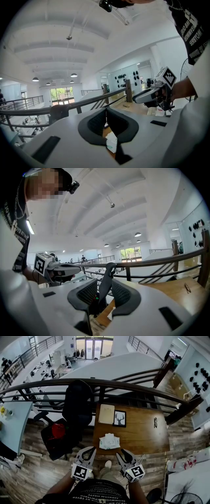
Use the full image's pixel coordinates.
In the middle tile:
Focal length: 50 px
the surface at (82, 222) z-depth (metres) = 2.91
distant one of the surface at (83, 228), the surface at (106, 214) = surface at (83, 228)
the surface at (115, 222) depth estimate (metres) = 3.58
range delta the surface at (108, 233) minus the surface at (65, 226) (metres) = 2.35
